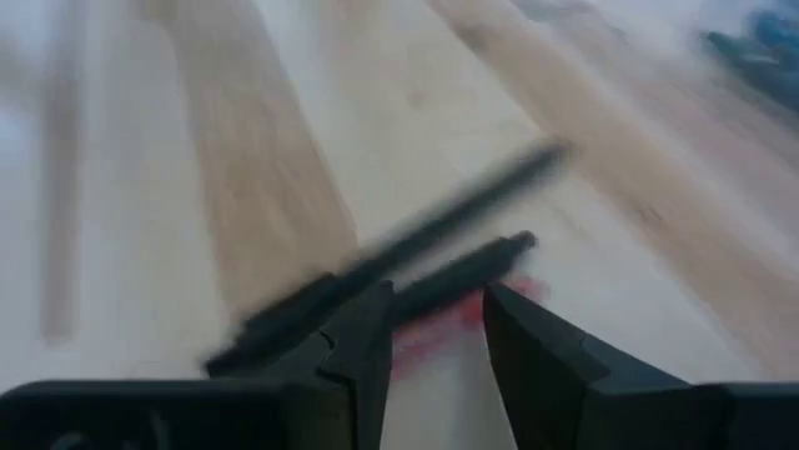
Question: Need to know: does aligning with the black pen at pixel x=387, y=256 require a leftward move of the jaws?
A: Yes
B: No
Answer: A

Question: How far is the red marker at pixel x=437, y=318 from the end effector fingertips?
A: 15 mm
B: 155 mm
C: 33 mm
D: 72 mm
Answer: A

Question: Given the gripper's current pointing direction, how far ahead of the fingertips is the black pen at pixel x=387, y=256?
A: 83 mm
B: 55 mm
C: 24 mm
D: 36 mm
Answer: C

